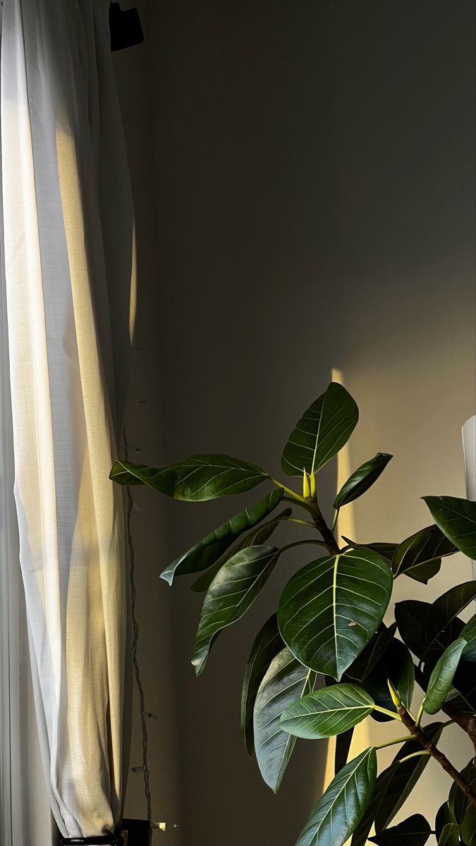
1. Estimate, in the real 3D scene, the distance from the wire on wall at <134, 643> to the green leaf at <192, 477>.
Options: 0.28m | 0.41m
0.41m
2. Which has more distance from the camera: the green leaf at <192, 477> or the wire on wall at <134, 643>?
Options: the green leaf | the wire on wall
the wire on wall
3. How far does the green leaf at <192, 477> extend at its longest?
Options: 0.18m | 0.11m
0.18m
